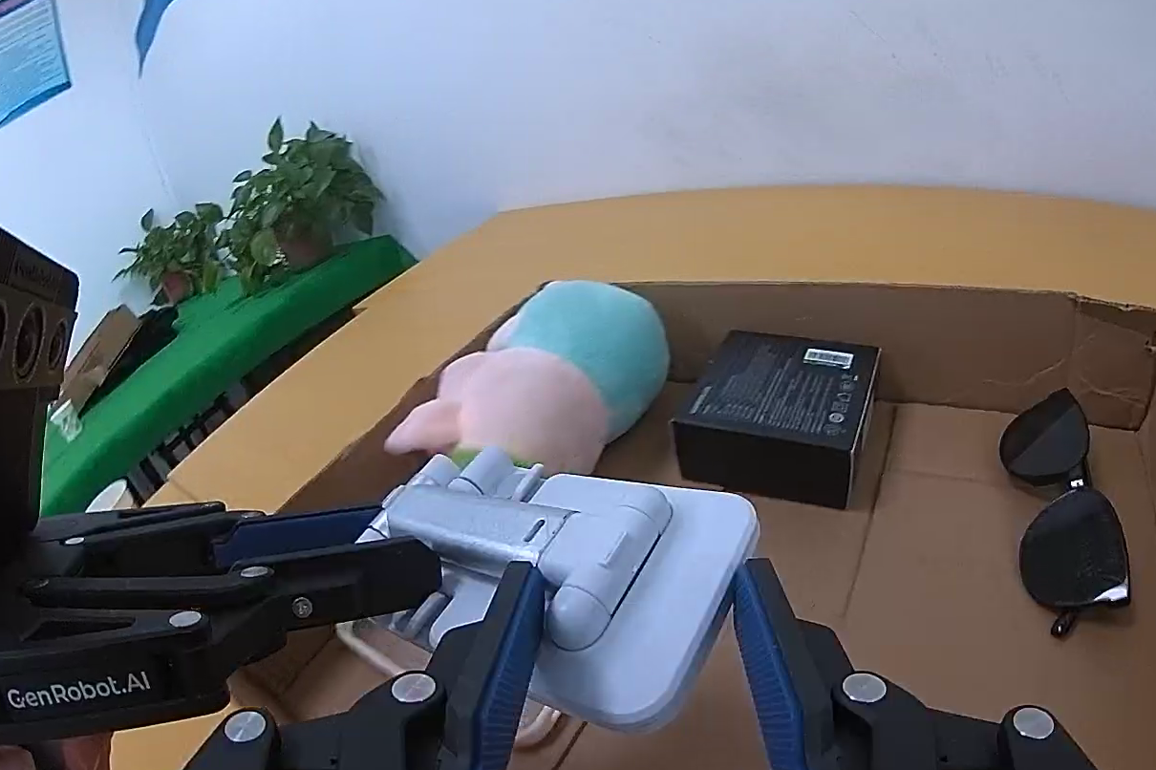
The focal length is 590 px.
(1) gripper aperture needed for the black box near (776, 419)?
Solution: 9.9 cm
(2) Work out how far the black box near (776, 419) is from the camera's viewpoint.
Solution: 30.5 cm
